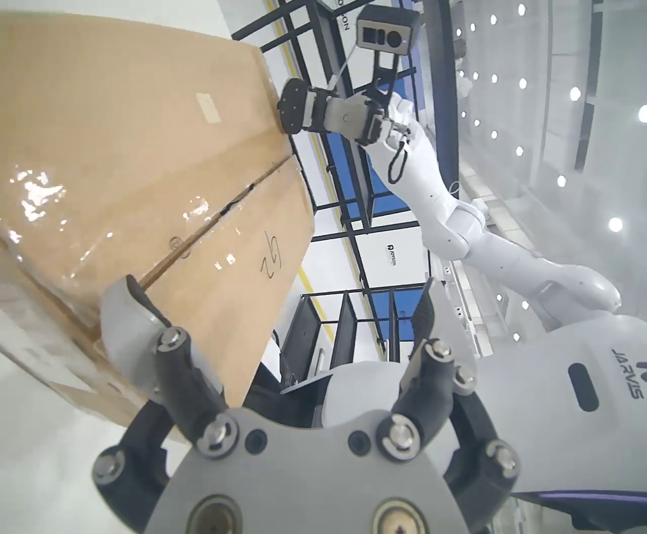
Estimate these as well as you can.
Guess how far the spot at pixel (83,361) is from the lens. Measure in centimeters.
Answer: That's 10.7 cm.
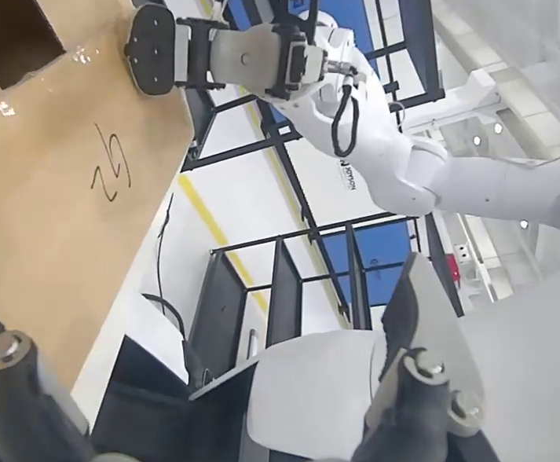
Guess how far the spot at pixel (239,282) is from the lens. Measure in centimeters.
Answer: That's 213.2 cm.
